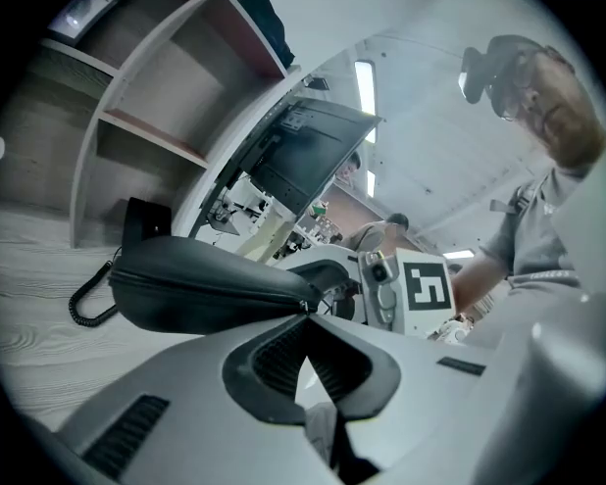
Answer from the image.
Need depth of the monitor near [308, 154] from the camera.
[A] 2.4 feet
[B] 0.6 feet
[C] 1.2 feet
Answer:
A
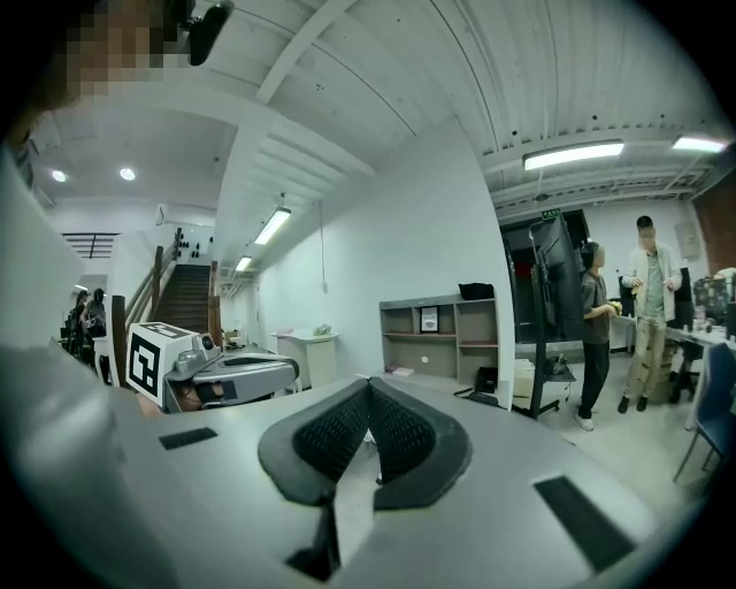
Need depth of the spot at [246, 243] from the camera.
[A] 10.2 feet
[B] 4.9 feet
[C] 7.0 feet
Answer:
A
